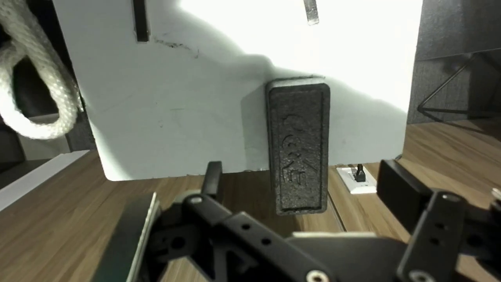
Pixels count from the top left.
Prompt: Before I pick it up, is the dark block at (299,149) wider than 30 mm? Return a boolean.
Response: True

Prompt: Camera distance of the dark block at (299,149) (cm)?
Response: 24.7

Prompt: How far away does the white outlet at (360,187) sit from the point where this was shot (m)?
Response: 0.762

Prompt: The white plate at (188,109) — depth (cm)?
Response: 26.7

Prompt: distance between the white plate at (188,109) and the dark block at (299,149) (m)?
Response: 0.108

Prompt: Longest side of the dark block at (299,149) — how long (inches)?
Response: 4.9

